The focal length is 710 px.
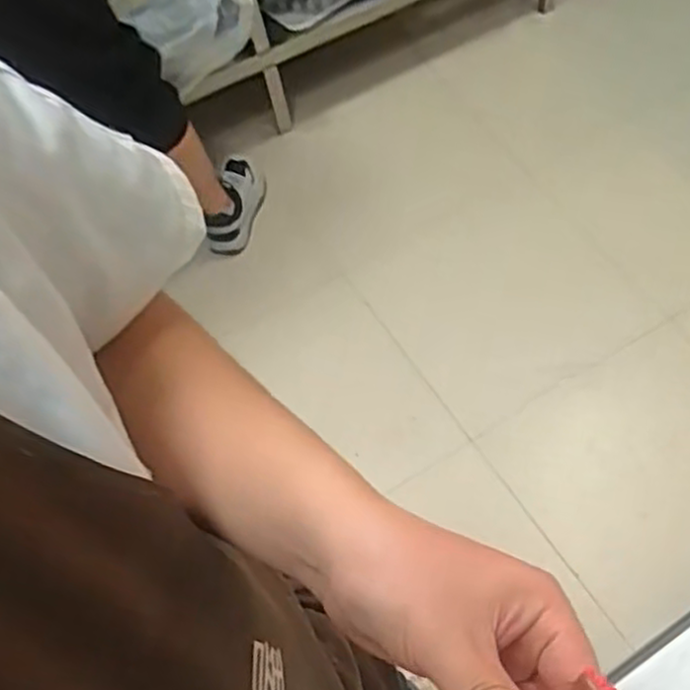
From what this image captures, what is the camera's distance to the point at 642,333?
1717 millimetres

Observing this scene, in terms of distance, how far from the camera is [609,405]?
5.531 ft

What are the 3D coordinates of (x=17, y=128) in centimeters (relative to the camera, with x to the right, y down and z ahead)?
(-10.2, -6.4, 29.1)

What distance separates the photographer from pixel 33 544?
237mm

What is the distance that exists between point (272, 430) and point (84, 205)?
107 millimetres

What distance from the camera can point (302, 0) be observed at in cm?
245.4

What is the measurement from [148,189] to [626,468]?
153.5 cm

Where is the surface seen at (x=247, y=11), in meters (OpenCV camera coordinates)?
(-0.202, -0.800, 2.185)

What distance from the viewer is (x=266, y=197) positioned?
7.857 ft

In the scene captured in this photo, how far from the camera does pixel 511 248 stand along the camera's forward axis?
2.028m

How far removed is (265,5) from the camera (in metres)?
2.429

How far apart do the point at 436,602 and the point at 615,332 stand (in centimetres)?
165.1

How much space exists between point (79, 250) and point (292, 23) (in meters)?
2.276

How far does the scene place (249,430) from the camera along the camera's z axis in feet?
1.077

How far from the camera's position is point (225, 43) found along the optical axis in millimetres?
2220

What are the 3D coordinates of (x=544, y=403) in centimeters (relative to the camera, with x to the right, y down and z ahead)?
(51.1, 15.1, 176.1)
